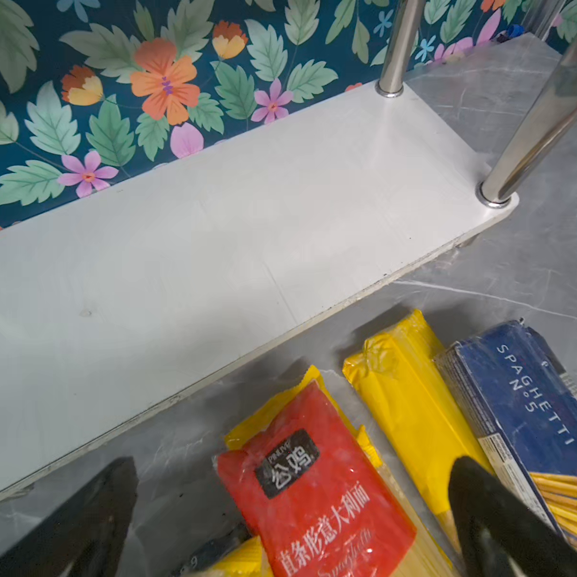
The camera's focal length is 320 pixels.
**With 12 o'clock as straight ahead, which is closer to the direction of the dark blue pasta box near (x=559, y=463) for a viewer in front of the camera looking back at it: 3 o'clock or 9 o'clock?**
9 o'clock.

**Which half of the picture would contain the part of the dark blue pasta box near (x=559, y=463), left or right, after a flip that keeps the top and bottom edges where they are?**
Left.

